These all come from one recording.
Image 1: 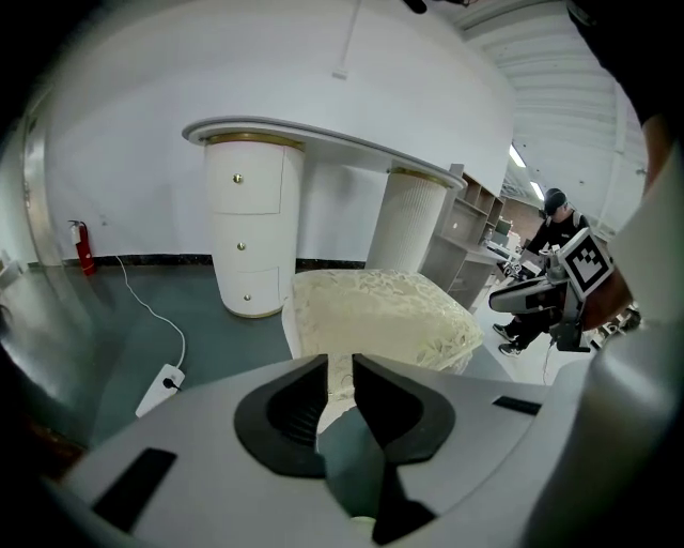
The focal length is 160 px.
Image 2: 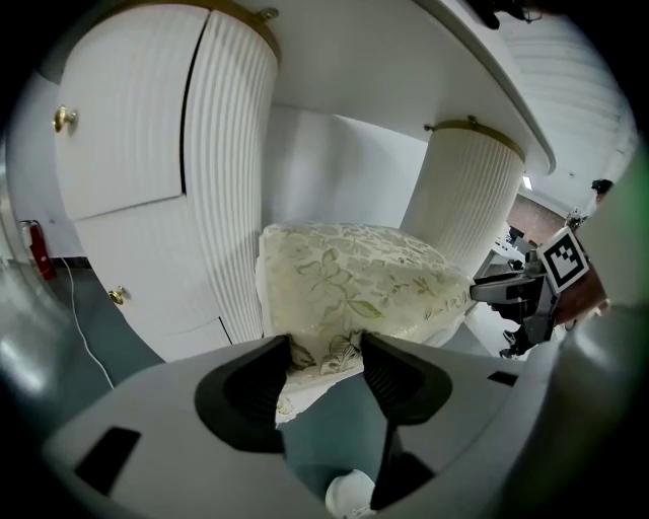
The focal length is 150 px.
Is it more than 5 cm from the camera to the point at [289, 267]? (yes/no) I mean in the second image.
yes
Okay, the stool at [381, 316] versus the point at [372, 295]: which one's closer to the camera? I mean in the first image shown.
the stool at [381, 316]
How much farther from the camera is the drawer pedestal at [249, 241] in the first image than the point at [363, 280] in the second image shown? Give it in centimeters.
37 cm
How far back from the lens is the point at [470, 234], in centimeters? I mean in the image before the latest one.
roughly 125 cm
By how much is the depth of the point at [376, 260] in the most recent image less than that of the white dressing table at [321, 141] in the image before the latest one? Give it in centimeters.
26 cm
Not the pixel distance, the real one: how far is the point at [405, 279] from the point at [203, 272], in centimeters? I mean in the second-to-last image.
roughly 108 cm
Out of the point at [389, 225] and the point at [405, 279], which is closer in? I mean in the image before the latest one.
the point at [405, 279]
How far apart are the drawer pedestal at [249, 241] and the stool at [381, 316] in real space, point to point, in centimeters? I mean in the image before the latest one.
roughly 48 cm
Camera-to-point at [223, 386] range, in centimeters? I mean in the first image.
roughly 6 cm
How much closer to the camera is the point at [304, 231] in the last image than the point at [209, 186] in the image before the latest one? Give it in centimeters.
23 cm
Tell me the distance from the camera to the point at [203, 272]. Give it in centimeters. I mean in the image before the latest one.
roughly 80 cm
